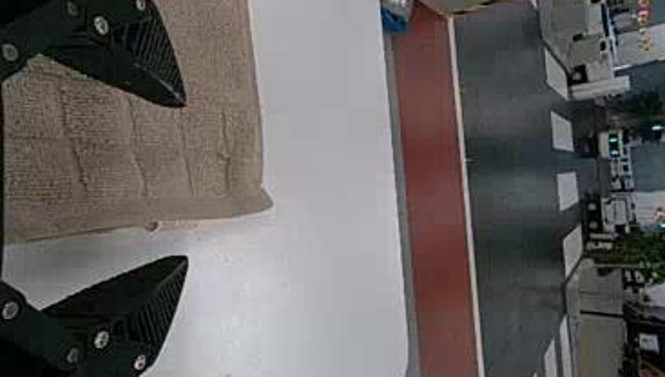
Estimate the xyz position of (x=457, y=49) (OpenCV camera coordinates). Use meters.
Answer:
(0.956, -1.061, 2.976)

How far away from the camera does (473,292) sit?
112.42 inches

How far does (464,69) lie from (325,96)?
9.970 ft

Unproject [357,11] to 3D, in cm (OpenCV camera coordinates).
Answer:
(2.5, -17.7, 38.9)

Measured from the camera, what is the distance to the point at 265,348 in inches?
10.73

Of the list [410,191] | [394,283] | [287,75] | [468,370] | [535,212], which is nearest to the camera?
[287,75]

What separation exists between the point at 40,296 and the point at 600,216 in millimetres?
9464

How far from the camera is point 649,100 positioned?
11.27m

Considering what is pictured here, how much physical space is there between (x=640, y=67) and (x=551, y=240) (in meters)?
9.31

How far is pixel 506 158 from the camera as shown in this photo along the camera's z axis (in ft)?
12.40

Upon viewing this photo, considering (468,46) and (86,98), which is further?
(468,46)

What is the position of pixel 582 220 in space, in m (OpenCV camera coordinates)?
(4.622, 0.585, 7.239)

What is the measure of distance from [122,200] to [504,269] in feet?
12.14

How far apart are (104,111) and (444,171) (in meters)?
2.57

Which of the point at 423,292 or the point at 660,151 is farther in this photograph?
the point at 660,151

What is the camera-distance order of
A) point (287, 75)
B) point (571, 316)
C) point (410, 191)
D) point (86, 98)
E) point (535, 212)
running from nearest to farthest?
point (86, 98) < point (287, 75) < point (410, 191) < point (535, 212) < point (571, 316)

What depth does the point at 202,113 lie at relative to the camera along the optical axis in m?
0.24

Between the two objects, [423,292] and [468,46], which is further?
[468,46]

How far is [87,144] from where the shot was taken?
19.0cm

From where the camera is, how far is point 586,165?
26.673ft

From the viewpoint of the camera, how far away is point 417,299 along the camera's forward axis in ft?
7.29

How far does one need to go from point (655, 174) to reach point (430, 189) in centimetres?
1340.9

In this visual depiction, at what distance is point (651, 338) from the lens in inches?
407.76
